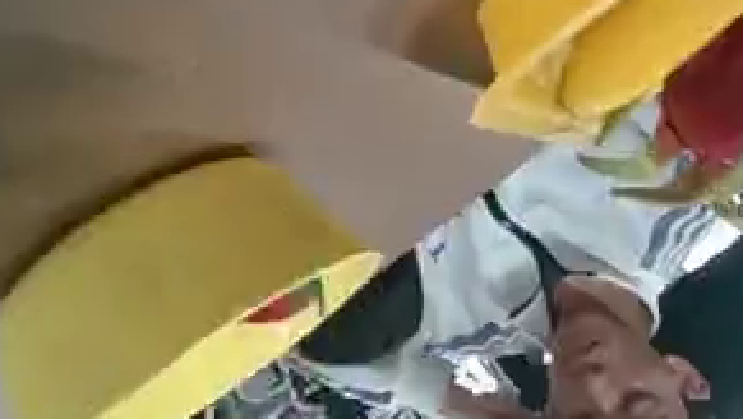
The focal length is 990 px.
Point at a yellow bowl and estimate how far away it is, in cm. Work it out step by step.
Location: (118, 338)
Endpoints: (12, 402), (312, 202)
Size in pixels = sqrt((312 - 12)**2 + (402 - 202)**2) = 361 px
Real size ~ 9.5 cm
Depth = focal length * real size / size in pixels = 990 * 9.5 / 361 = 26.1 cm
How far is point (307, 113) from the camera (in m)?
0.303
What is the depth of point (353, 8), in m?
0.254
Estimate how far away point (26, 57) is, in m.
0.177
